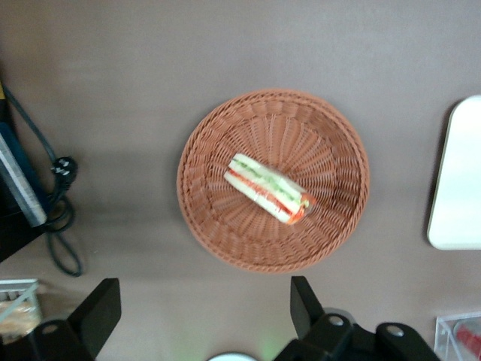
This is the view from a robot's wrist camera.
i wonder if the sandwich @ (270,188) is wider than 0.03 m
Yes
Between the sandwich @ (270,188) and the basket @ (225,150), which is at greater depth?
The basket is the farther one.
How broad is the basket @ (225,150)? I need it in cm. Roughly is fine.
The basket @ (225,150): about 29 cm.
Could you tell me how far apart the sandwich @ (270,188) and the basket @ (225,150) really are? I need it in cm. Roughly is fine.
Looks like 11 cm.
